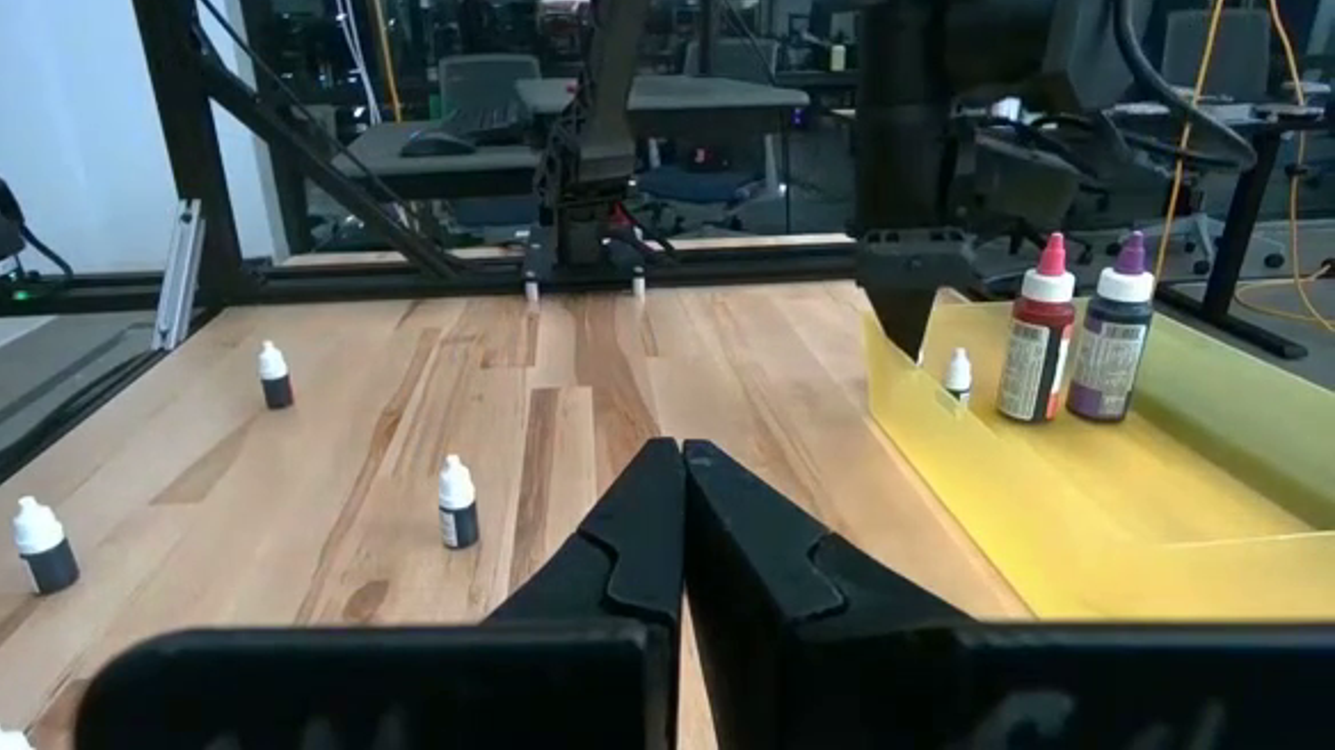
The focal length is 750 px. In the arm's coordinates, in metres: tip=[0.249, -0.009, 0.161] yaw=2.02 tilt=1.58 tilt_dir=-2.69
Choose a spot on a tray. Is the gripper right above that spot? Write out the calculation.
Tray: at (1153, 497)
Where the gripper would land: below the picture
Gap right in the picture ~ 0.271 m
Gap up in the picture ~ 0.247 m
Picture right, in the arm's axes = (cos(yaw), sin(yaw)) = (cos(2.02), sin(2.02)) = (-0.434, 0.901)
Picture up, in the arm's axes = (-sin(yaw), cos(yaw)) = (-0.901, -0.434)
Move = gap right * picture right + gap up * picture up = 0.271 * (-0.434, 0.901) + 0.247 * (-0.901, -0.434) = (-0.340, 0.137) m
Goal = tip + move = (0.249, -0.009) + (-0.340, 0.137) = (-0.091, 0.128) m
Length of the move = sqrt((-0.340)**2 + 0.137**2) = 0.367 m
Lined up (within 0.02 m)? 0.367 >= 0.02, so no
